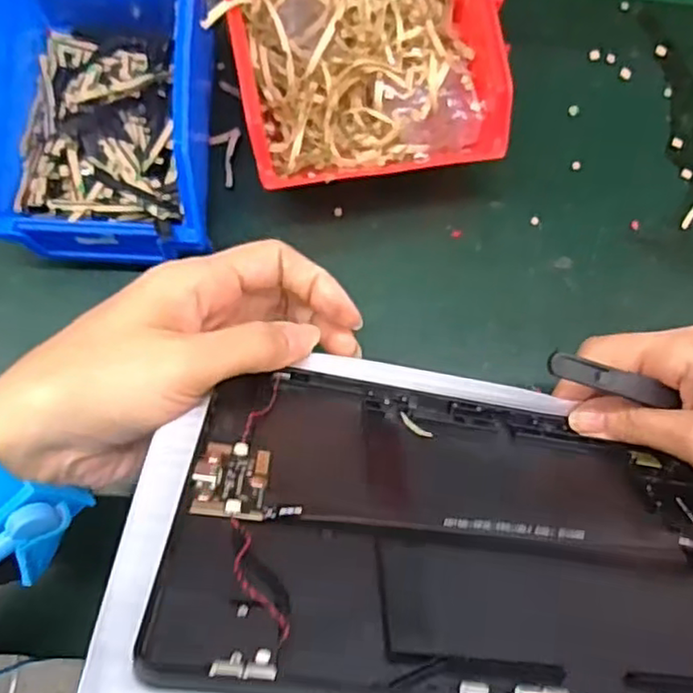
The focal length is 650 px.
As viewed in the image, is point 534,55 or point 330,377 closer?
point 330,377

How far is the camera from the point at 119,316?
236 millimetres

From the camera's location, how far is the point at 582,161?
380 millimetres

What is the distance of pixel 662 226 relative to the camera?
0.367 meters

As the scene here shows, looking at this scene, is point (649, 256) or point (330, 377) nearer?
point (330, 377)

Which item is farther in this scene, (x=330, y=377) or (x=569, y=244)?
(x=569, y=244)

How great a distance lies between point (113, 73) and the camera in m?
0.386

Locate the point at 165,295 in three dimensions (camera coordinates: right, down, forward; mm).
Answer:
(-63, -14, 246)

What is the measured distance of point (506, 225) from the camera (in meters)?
0.369

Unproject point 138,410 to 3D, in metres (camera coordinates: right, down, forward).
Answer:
(-0.069, 0.025, 0.227)

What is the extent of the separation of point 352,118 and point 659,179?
0.174 m

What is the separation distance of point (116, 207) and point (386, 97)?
14.4cm

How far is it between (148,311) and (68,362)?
32 millimetres

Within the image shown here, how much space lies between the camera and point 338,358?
28.3 cm

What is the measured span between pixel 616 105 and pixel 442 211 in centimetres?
11.9

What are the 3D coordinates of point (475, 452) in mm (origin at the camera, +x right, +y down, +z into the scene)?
(51, 43, 245)

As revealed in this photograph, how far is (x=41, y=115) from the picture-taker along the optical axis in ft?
1.208

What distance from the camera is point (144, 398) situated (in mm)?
227

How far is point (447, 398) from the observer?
0.281m

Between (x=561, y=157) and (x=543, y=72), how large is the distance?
0.164ft

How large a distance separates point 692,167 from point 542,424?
0.648 ft
